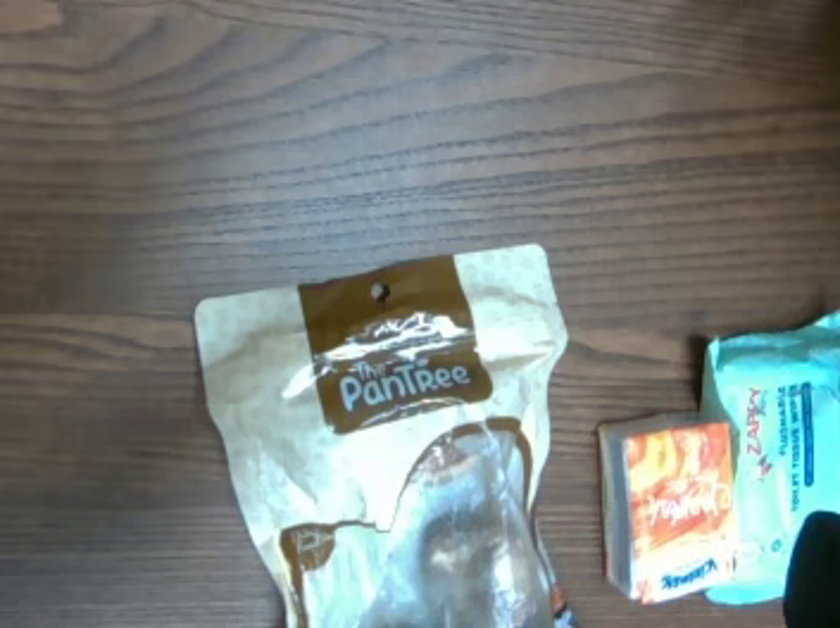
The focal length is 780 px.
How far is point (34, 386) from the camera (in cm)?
30.6
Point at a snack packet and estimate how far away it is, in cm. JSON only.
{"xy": [379, 367], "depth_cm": 31.0}
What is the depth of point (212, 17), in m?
0.313
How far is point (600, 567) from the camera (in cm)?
35.9
